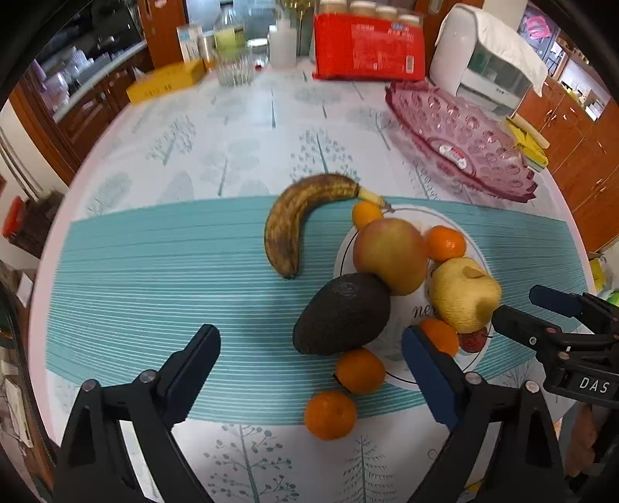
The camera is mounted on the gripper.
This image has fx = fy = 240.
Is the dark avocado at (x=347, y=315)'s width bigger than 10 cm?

Nope

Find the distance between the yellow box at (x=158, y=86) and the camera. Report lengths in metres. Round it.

0.35 m

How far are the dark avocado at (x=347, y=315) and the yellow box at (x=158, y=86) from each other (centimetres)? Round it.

60 cm

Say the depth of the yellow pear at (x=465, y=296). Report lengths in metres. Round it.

0.16 m

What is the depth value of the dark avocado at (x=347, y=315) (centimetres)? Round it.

16 cm

